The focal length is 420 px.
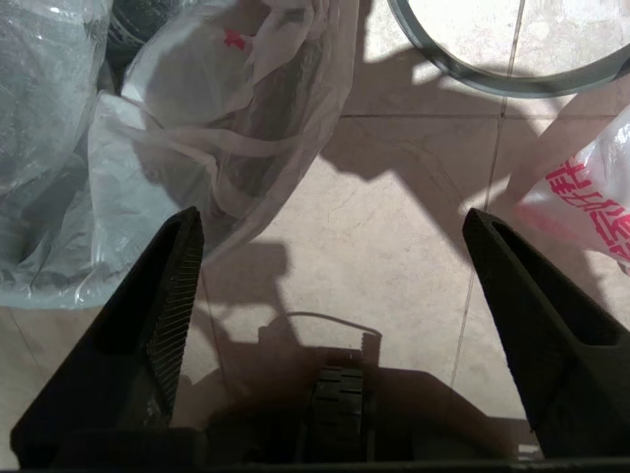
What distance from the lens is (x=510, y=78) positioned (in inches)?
13.91

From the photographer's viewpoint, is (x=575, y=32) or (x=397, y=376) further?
(x=397, y=376)

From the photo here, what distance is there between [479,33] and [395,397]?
43.8 centimetres

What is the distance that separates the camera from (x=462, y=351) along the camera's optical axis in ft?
1.660

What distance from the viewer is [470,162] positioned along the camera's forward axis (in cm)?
39.6

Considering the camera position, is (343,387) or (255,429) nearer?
(343,387)

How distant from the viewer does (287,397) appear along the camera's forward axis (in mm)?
591

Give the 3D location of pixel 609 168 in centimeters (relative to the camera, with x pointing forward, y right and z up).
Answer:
(30.8, 21.3, 4.9)

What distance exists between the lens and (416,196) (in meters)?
0.419

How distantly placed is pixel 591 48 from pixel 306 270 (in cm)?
32.7

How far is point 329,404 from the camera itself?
455mm

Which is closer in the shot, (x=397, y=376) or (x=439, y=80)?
(x=439, y=80)

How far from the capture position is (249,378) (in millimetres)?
583

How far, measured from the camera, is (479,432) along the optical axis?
573 mm

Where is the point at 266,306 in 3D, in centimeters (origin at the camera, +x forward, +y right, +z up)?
(51.7, -6.0, -8.6)

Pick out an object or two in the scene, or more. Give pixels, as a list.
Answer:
- full bag (224, 131)

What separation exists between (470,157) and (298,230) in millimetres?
186

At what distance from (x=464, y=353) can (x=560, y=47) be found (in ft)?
1.101
